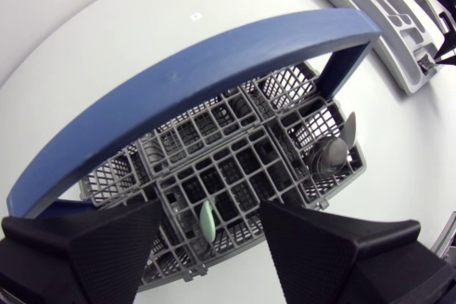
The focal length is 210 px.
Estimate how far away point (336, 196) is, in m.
0.244
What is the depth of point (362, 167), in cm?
13.4
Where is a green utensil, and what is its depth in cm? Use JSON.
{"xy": [208, 221], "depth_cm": 12.0}
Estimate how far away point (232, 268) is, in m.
0.239
